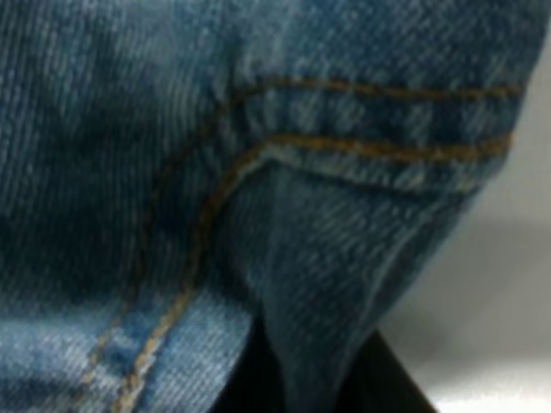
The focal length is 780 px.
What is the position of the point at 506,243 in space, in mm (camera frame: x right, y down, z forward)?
(33, 5, 113)

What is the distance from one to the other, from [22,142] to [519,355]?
0.08 meters

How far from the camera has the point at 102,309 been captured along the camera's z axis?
0.399 feet

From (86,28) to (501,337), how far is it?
7.5cm

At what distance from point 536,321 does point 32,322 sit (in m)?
0.08

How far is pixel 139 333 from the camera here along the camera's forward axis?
4.81 inches

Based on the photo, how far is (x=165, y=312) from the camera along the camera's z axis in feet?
0.40

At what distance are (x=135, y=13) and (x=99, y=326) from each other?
48 millimetres

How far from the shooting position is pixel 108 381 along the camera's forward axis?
0.12 metres

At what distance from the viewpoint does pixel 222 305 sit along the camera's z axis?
119mm

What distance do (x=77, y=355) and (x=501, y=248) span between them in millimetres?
66

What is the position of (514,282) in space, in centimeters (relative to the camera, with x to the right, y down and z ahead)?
(3.5, 1.1, 11.5)

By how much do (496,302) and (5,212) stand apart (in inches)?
2.86

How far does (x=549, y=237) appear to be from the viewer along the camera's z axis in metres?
0.11

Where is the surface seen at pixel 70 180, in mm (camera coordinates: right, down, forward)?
(-30, -4, 114)

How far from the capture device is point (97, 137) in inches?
4.40

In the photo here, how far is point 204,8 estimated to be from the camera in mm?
103

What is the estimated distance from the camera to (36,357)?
0.12 metres
